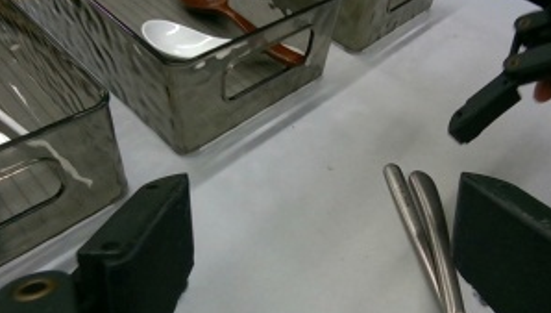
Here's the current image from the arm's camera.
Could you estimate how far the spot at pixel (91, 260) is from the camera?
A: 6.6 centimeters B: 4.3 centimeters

A

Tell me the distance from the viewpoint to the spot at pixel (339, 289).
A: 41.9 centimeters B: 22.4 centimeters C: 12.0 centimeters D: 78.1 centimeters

B

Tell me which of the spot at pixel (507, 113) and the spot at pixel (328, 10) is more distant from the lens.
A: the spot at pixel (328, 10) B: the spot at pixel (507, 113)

B

